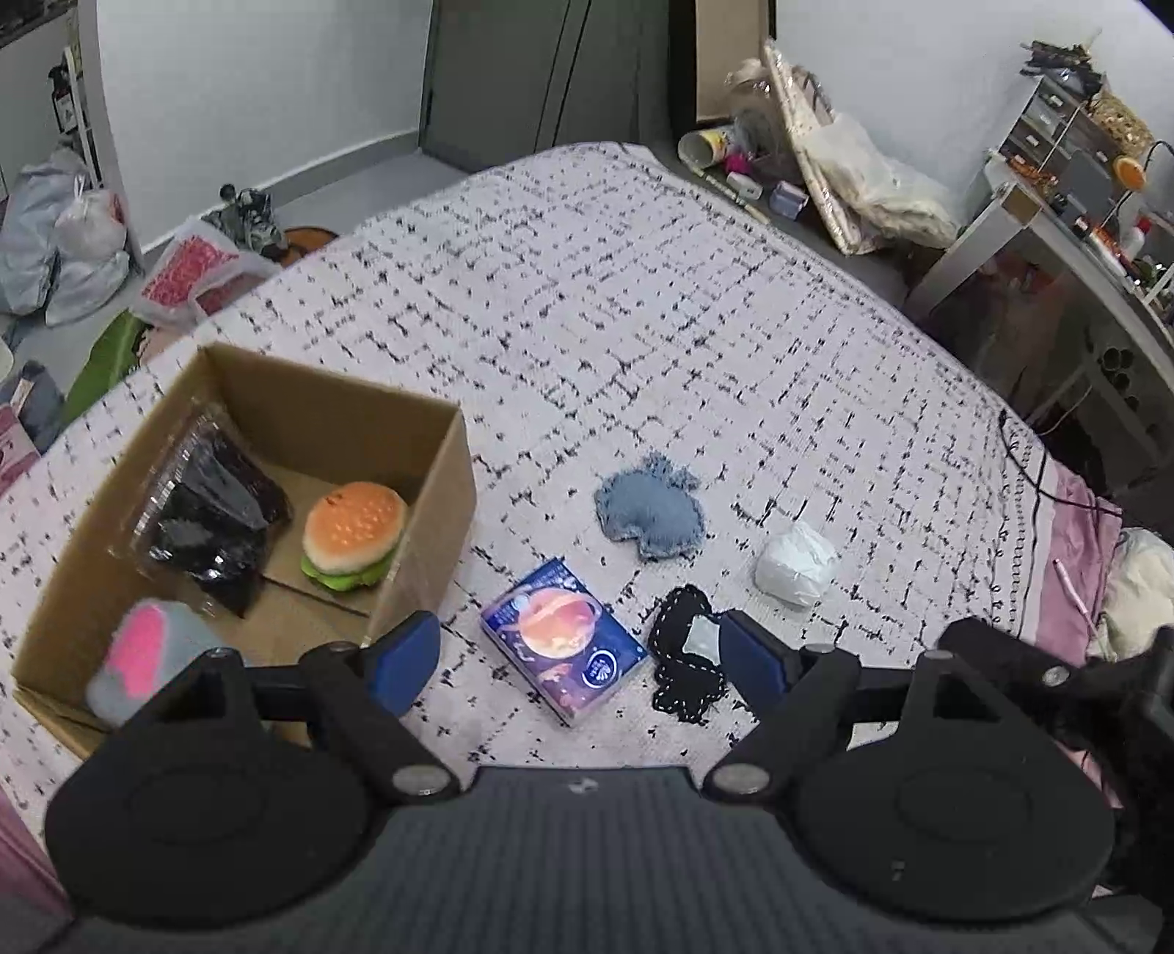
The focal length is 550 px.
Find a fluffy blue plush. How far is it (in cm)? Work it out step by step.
Position in the image: (646, 505)
Opposite edges: (598, 516), (695, 500)
Size in pixels = sqrt((695 - 598)^2 + (516 - 500)^2) = 98 px
Real size: about 5.8 cm
Distance = focal length * real size / size in pixels = 550 * 5.8 / 98 = 32.6 cm
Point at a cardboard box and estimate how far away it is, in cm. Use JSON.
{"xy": [315, 428], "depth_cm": 25.6}
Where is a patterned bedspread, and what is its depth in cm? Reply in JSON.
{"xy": [601, 312], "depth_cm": 41.2}
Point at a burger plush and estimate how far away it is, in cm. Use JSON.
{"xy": [356, 525], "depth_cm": 24.7}
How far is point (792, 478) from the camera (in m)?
0.358
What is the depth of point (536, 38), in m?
0.973
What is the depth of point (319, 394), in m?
0.237
